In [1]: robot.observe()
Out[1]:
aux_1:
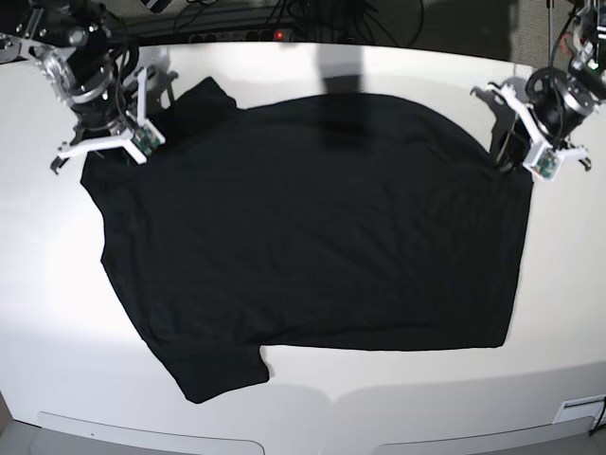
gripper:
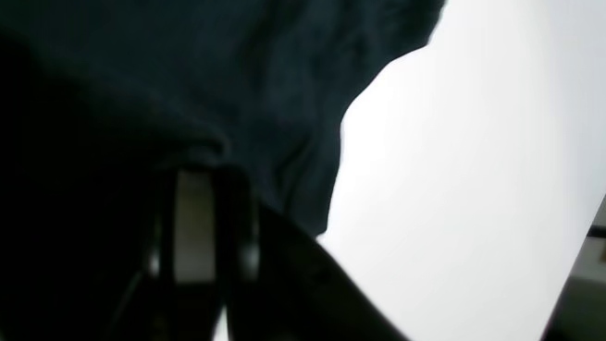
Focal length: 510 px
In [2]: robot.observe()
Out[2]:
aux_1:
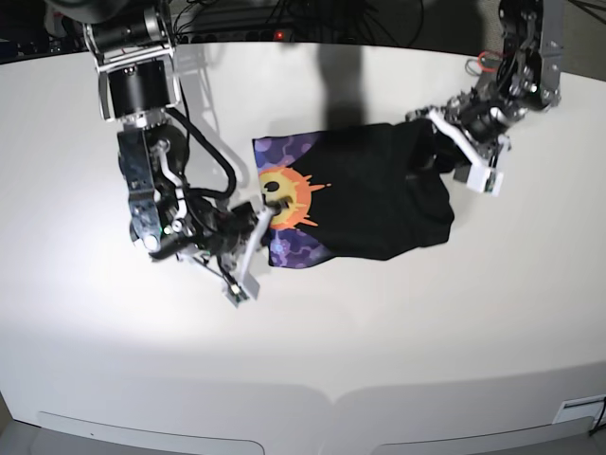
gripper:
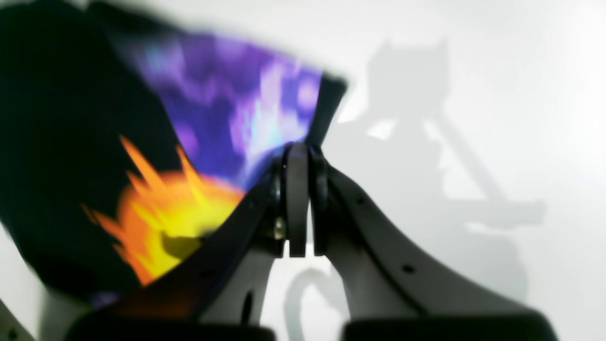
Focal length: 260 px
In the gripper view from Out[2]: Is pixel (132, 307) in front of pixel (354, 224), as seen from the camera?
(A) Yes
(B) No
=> A
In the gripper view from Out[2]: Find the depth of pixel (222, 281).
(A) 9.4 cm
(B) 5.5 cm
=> B
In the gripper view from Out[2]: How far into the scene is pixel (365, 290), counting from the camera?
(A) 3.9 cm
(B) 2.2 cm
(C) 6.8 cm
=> C
